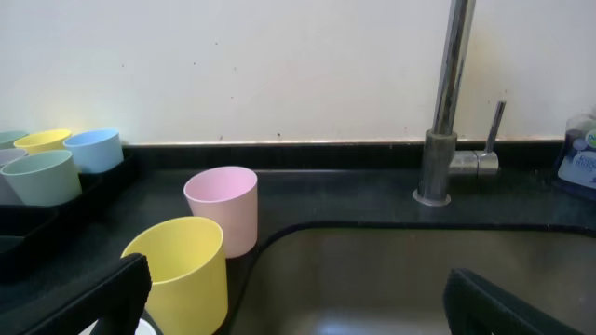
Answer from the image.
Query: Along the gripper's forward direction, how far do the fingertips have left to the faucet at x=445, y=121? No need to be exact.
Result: Approx. 28 centimeters.
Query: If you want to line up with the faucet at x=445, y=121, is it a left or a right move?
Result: Right.
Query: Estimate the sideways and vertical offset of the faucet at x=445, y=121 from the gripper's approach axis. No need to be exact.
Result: 17 centimeters right, 4 centimeters down.
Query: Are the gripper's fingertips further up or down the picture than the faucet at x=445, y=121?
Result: Down.
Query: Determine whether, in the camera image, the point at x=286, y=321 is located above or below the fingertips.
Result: Below.
